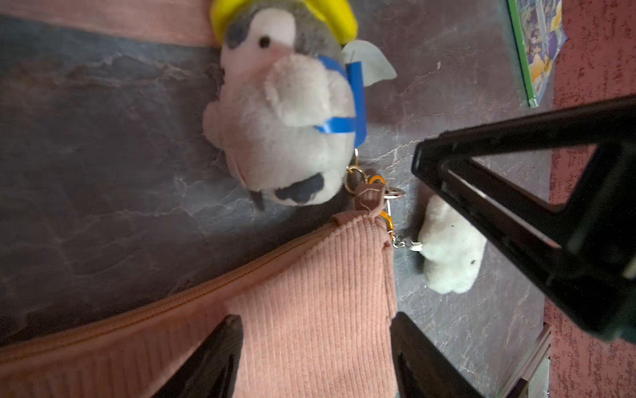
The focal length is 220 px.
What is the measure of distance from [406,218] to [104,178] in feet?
0.659

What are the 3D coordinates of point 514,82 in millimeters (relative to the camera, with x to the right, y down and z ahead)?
(297, -160, 333)

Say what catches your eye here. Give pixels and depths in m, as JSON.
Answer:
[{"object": "bag", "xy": [292, 269], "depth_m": 0.119}]

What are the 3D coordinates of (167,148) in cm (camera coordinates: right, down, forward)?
(-6.5, -2.0, 9.8)

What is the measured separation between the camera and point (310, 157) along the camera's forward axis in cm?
7.9

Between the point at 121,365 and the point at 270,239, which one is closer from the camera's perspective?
the point at 121,365

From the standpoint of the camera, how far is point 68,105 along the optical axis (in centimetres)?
8.1

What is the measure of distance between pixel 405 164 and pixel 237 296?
0.162 meters

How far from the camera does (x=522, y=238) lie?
84 mm

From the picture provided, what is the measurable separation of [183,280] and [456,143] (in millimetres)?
138

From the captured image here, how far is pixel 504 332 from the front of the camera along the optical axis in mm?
353

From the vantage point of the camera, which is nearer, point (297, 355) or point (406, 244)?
point (297, 355)

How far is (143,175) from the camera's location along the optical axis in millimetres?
94

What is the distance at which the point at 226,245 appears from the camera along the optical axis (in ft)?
0.378

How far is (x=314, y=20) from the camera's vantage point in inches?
3.19

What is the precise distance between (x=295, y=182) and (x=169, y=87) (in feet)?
0.230

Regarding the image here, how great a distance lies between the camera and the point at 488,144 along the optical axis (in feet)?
0.290
